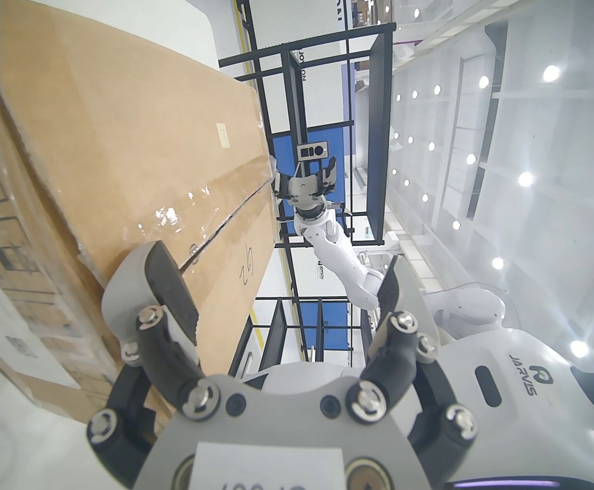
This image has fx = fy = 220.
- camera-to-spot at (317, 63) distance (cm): 97.7
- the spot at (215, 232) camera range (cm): 17.7
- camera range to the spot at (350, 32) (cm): 64.5
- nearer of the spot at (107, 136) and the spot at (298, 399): spot at (298, 399)
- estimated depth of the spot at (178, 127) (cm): 13.4
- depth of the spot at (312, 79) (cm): 241.9
